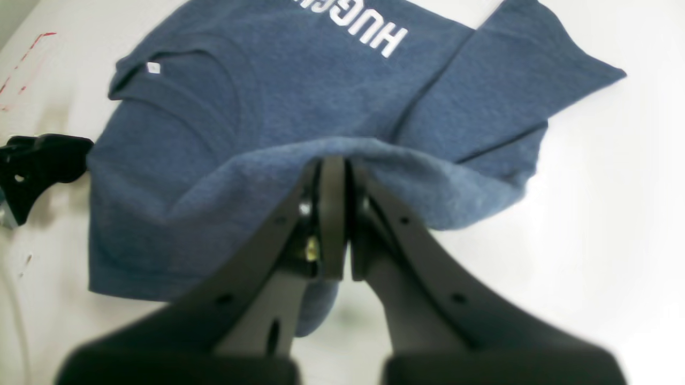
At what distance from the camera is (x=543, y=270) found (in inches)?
7.88

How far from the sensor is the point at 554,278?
0.20 metres

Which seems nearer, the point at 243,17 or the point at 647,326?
the point at 647,326

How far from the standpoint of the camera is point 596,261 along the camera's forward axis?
19.7cm

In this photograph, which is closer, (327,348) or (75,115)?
(327,348)

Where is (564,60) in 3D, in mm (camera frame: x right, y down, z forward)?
(189, -113, 248)

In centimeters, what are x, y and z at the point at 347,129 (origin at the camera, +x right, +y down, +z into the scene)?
(0.3, -5.5, 25.2)

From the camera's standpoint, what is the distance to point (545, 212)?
21.4 centimetres

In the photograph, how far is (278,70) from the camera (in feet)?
0.91

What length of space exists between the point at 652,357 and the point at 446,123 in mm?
198

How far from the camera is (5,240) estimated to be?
306 millimetres

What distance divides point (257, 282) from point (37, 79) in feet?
2.10

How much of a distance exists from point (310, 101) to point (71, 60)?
1.511ft

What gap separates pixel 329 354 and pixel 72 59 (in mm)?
585

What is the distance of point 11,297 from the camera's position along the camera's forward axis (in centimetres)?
27.3

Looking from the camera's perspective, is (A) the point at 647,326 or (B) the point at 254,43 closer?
(A) the point at 647,326

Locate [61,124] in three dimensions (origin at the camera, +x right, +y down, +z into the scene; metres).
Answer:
(-0.379, -0.091, 0.389)

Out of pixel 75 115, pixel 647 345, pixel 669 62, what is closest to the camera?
pixel 647 345

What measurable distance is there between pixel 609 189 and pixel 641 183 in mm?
22

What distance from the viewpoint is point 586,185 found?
0.709 ft

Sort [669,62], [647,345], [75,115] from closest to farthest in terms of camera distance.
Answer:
[647,345] → [669,62] → [75,115]

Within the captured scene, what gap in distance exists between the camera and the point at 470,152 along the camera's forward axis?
22.8 cm

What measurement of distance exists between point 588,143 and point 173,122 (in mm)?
343
